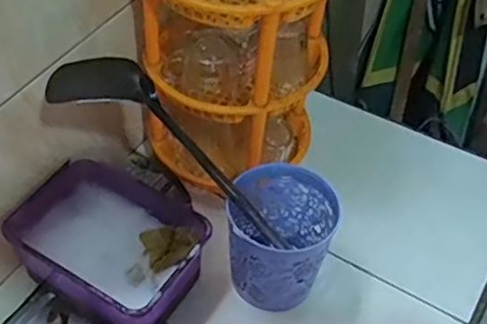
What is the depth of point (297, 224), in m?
0.680
